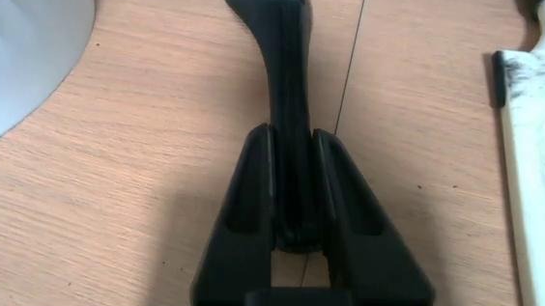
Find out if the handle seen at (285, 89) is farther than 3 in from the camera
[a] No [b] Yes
b
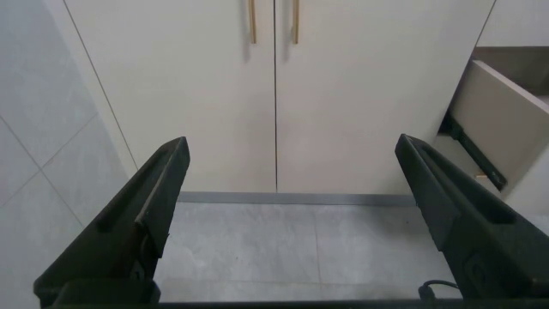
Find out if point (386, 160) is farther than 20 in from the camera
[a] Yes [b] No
a
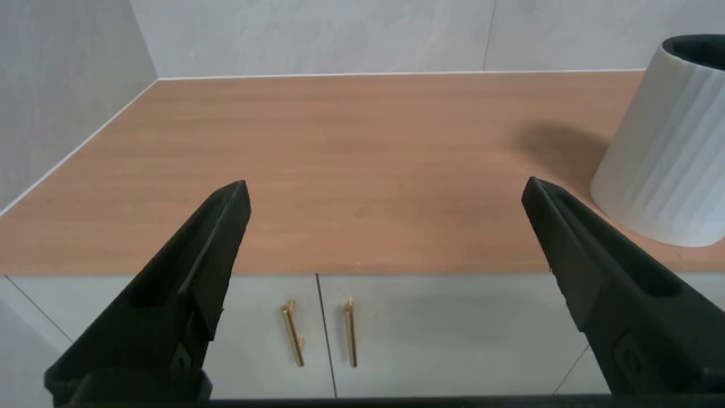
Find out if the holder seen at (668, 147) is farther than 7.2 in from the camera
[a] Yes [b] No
a
